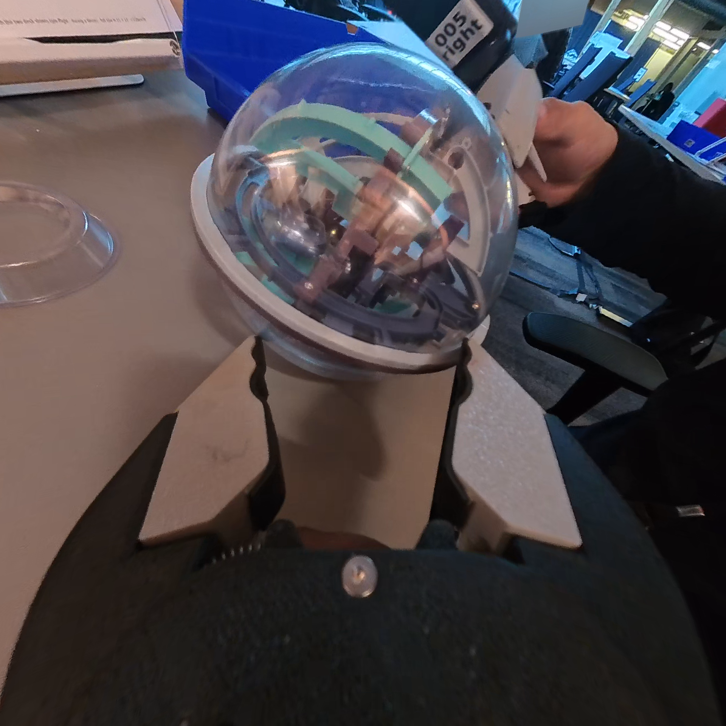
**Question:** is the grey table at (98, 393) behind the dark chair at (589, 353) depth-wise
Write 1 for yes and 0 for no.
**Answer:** 0

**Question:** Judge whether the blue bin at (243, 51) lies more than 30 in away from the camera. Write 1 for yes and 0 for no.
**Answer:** 0

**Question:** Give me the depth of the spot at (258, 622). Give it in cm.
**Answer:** 4.5 cm

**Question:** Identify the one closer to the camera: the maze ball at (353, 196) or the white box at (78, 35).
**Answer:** The maze ball

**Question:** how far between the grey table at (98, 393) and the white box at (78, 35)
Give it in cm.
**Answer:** 35.5 cm

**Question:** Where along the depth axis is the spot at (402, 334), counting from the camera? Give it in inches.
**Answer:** 4.3 in

